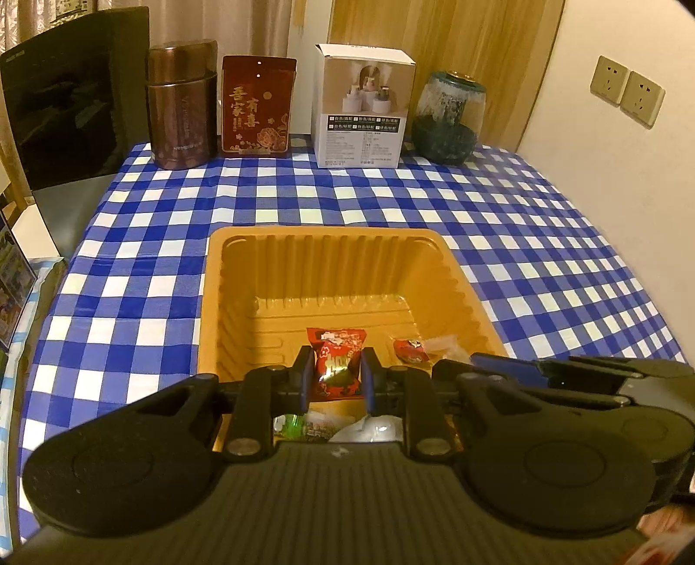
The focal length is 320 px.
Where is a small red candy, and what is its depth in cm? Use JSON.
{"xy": [411, 347], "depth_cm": 25.8}
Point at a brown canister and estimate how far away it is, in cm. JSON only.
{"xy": [183, 104], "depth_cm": 37.3}
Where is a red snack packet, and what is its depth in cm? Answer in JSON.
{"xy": [337, 356], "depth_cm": 15.0}
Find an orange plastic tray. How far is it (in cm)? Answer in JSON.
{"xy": [330, 260], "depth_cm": 28.9}
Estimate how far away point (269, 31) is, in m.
1.02
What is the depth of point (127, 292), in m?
0.27
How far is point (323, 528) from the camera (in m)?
0.04
